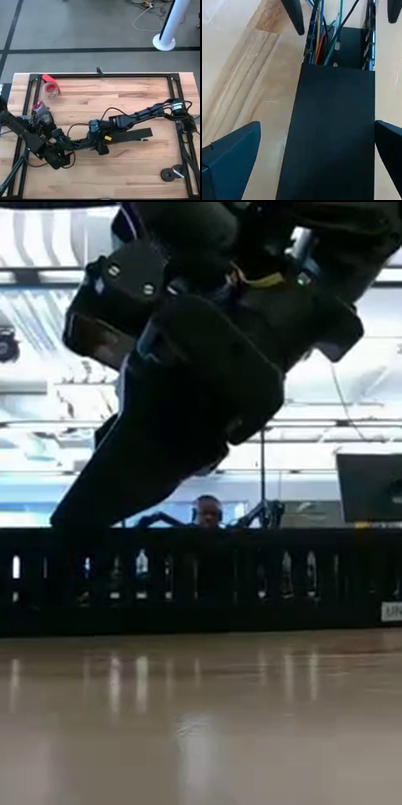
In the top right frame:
Measured from the fingertips, the flat black lid near [331, 128] is 1.1 cm away.
